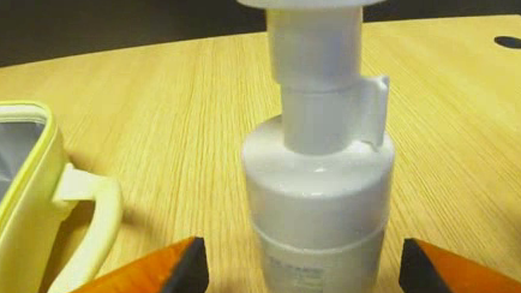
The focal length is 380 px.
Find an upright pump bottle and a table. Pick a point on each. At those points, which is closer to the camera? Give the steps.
Upright pump bottle: pixel (317, 183), depth: about 9.8 cm
Table: pixel (472, 132), depth: about 31.4 cm
Depths: 9.8 < 31.4
Closer: upright pump bottle
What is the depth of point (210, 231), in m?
0.230
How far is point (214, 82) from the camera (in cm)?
43.0
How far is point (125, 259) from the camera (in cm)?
20.4
